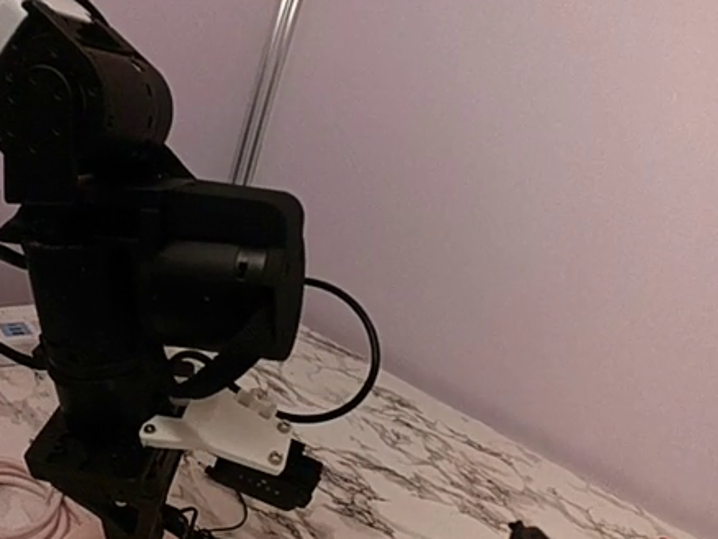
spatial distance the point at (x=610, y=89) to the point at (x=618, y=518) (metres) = 0.547
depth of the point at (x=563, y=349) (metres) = 0.725
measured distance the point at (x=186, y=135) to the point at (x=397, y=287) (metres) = 0.431
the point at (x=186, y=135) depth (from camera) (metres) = 0.901
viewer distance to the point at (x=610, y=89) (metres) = 0.681
